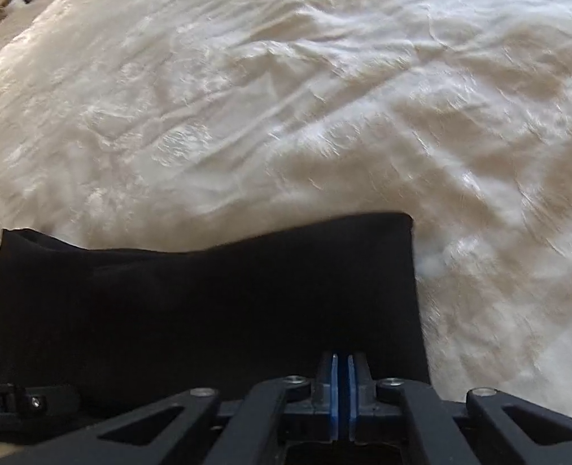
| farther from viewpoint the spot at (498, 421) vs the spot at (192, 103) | The spot at (192, 103). |
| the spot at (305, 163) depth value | 26 centimetres. |
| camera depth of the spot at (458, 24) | 27 centimetres. |
